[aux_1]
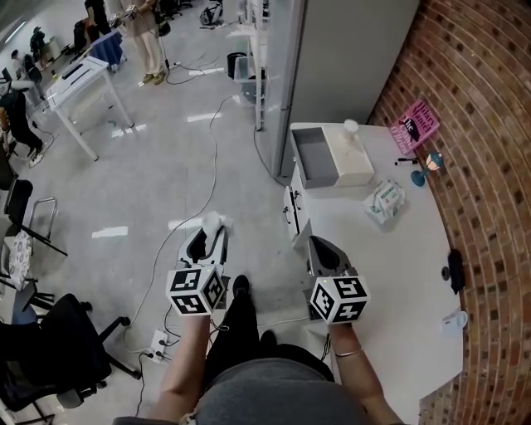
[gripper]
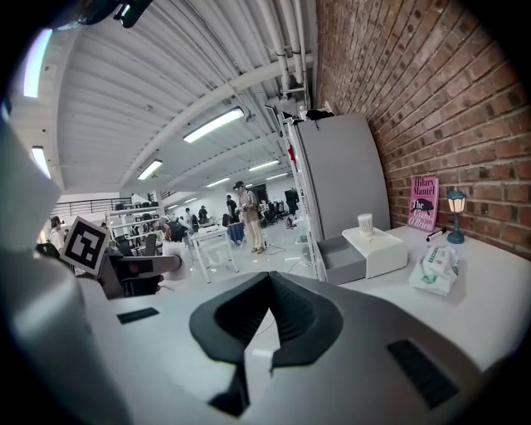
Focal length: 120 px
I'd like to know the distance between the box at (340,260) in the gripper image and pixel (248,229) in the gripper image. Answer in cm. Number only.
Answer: 244
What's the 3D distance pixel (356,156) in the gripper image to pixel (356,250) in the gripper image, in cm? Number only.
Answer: 61
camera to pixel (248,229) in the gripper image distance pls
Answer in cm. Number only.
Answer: 275
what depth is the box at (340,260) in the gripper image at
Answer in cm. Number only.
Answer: 43
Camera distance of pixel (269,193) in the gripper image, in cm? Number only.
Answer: 422
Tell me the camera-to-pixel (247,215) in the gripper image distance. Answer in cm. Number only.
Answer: 268
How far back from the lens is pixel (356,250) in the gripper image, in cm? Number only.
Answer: 38
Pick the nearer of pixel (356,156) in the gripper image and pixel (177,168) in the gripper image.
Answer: pixel (356,156) in the gripper image
